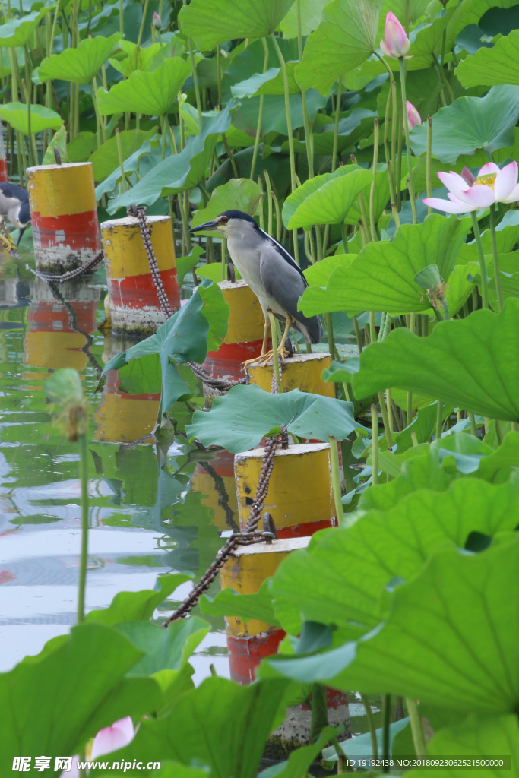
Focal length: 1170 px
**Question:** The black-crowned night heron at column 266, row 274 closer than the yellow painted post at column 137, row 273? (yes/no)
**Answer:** yes

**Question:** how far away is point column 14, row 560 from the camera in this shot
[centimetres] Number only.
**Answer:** 243.2

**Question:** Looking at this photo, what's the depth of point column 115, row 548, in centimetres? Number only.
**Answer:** 249.3

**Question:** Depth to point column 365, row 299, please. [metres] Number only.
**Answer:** 2.034

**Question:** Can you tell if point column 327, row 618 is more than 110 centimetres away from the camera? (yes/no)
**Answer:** yes

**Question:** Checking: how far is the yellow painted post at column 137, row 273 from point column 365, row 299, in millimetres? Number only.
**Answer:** 1915

